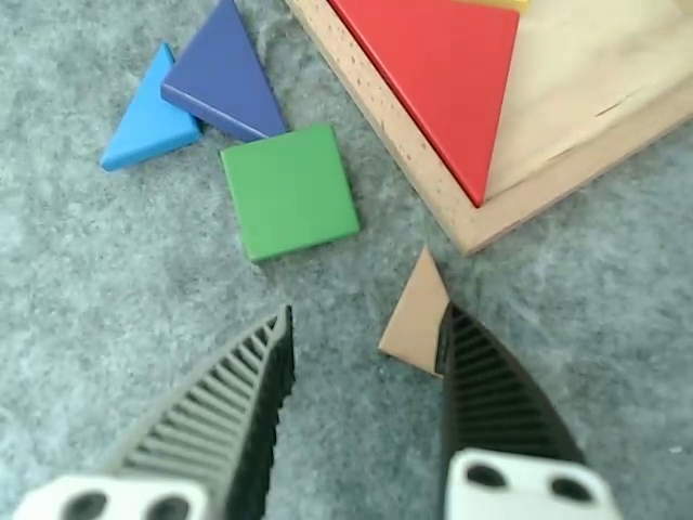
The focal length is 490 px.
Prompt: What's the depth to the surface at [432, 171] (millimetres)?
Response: 138mm, roughly.

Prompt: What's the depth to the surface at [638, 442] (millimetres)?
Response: 132mm, roughly.

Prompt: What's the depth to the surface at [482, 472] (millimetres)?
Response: 79mm, roughly.

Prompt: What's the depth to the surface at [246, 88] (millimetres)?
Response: 145mm, roughly.

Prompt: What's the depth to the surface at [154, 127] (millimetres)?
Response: 147mm, roughly.

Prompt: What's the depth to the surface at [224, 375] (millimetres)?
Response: 100mm, roughly.

